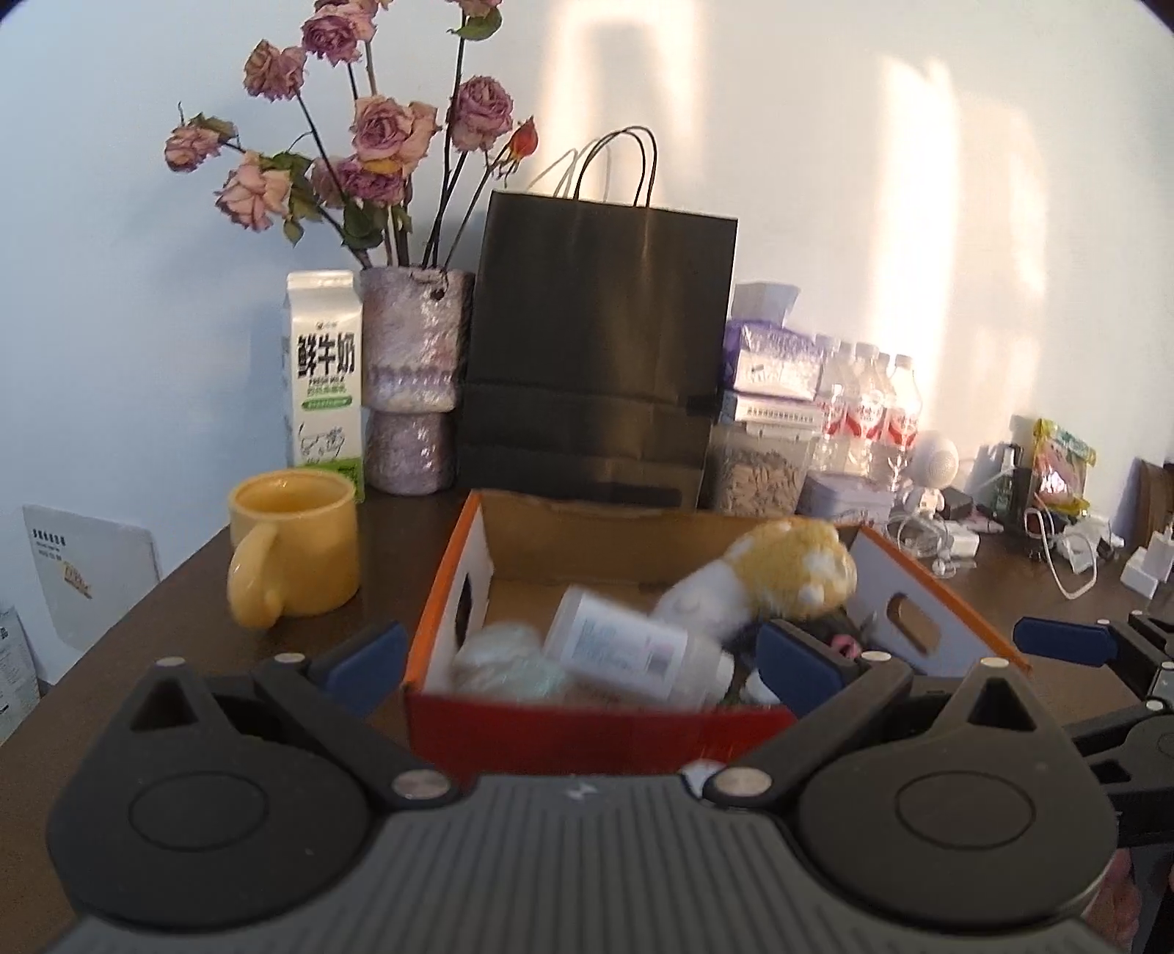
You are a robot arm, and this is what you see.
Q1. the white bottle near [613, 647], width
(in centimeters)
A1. 4.0

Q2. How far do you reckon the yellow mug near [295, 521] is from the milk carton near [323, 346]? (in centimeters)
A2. 22.5

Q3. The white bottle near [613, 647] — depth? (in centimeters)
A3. 25.2

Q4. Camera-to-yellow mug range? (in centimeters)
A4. 31.2

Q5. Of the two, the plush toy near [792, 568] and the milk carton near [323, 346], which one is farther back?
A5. milk carton

